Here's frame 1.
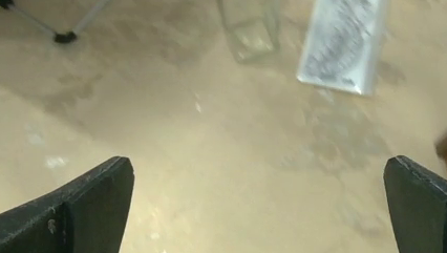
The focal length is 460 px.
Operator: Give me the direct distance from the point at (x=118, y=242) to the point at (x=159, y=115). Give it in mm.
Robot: about 364mm
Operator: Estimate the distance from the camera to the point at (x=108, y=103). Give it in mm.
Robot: about 513mm
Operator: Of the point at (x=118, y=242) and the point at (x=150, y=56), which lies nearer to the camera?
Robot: the point at (x=118, y=242)
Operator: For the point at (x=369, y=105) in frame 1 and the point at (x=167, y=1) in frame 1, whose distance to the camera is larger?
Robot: the point at (x=167, y=1) in frame 1
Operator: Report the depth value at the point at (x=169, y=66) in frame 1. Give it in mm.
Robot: about 520mm
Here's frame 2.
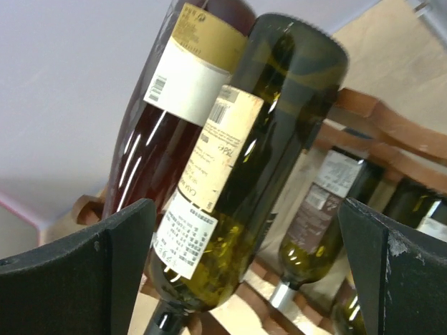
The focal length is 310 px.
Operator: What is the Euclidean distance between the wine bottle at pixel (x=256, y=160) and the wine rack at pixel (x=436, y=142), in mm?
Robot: about 112mm
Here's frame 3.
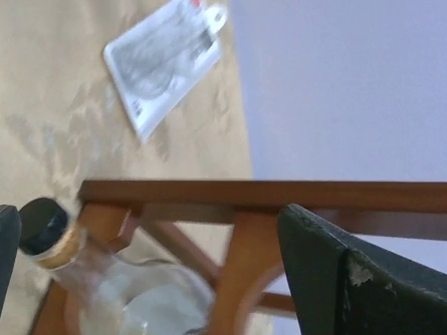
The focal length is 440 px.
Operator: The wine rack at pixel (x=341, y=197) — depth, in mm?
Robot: about 218mm
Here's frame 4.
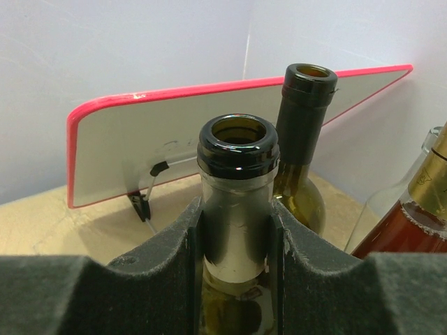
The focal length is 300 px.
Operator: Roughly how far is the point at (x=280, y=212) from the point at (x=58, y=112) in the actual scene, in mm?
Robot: about 480mm
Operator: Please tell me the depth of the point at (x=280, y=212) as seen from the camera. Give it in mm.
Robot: about 119mm
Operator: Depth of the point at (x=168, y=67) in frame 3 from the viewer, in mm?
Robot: about 385mm
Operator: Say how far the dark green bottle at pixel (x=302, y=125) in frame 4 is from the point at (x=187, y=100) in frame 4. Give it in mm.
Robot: about 89mm
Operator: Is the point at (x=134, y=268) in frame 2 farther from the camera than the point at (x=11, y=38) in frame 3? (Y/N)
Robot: N
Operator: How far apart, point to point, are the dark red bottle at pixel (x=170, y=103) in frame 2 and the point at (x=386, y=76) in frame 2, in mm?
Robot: about 362mm
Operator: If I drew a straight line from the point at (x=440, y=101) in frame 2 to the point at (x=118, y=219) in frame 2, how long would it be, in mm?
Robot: about 451mm
